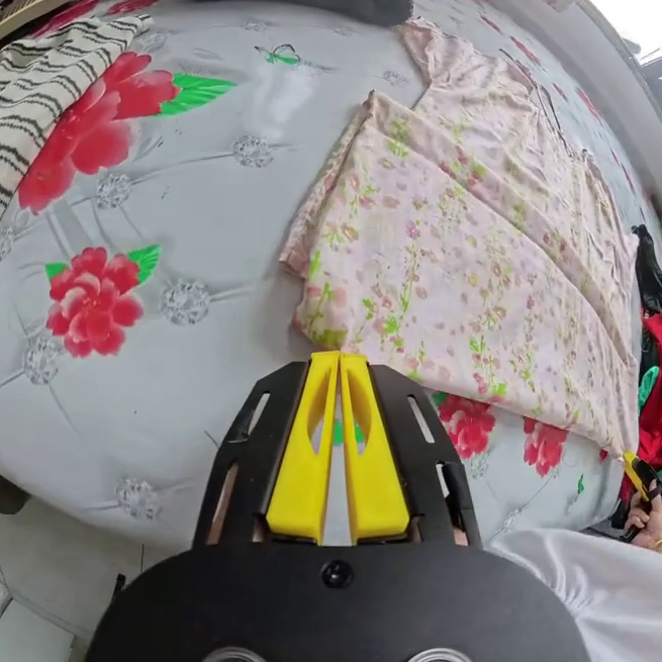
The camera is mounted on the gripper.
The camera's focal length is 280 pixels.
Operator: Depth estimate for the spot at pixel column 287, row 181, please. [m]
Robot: 0.199m, roughly.
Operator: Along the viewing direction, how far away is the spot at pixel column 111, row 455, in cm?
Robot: That's 13.6cm.
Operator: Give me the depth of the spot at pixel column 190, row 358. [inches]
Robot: 6.5in.
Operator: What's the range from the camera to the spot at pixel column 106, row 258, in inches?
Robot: Estimated at 6.0in.
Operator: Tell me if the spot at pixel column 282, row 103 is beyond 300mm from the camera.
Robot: nope
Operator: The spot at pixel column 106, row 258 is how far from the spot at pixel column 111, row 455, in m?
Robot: Roughly 0.127m.
